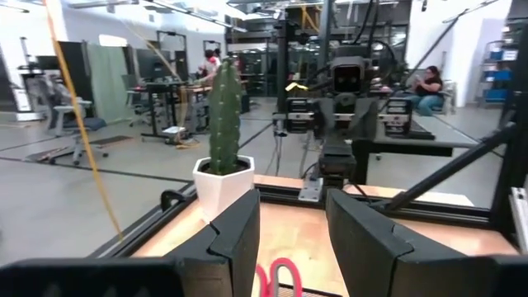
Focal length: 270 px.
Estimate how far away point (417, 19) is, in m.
4.67
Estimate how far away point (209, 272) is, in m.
0.04
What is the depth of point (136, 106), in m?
5.77
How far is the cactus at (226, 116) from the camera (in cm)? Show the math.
Real size ~ 6.3 cm
Endpoints: (209, 115), (238, 117)
Size in the image = sqrt((238 - 209)**2 + (117 - 115)**2) = 29 px
Distance = focal length * real size / size in the image = 270 * 6.3 / 29 = 58.7 cm
